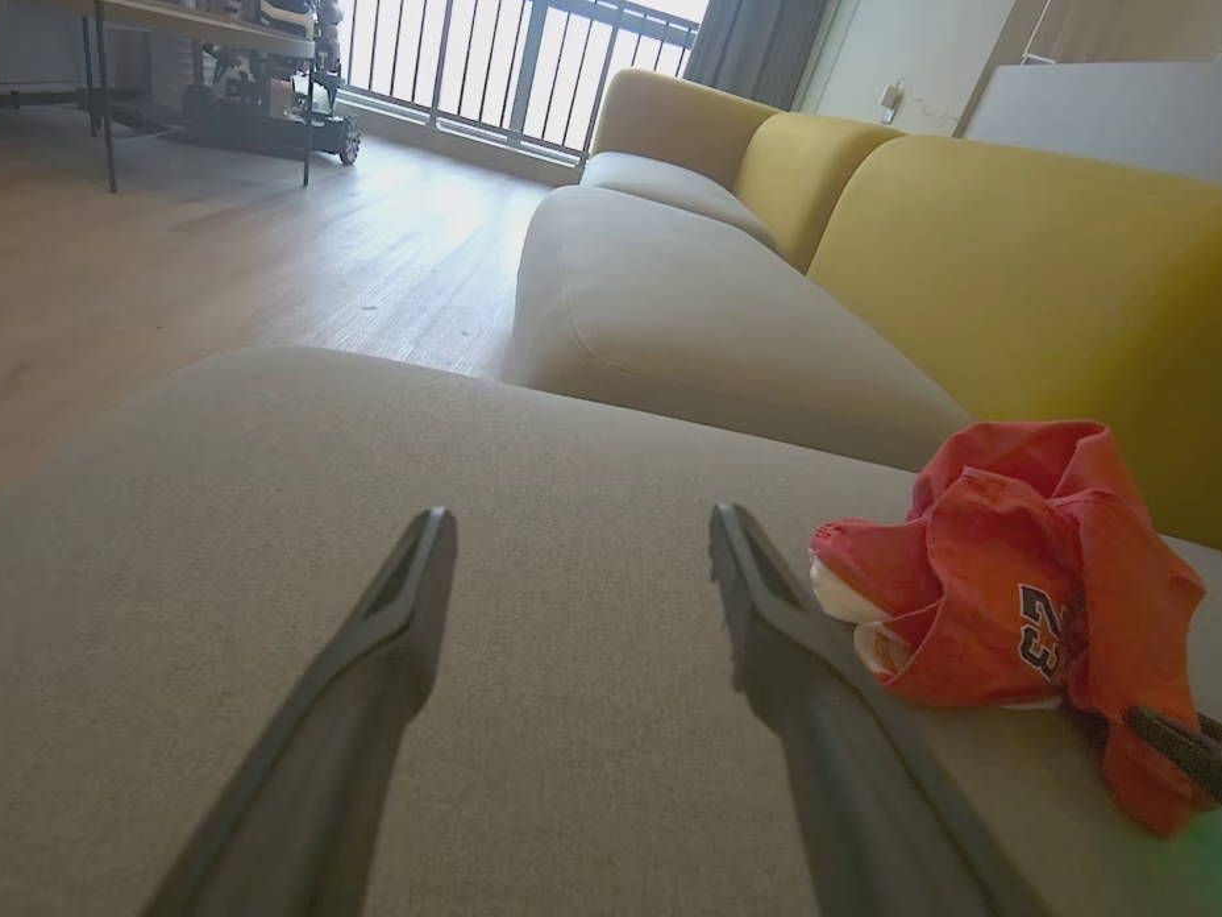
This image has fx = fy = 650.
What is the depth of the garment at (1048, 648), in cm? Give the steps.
Actual size ≈ 19.8 cm
Endpoints: (933, 457), (1161, 835)
Size in pixels = √((1161 - 933)² + (835 - 457)²) = 441 px
Depth = focal length · actual size / size in pixels = 650 · 19.8 / 441 = 29.2 cm
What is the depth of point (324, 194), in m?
2.289
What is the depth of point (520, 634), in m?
0.262
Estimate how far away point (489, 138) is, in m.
3.745
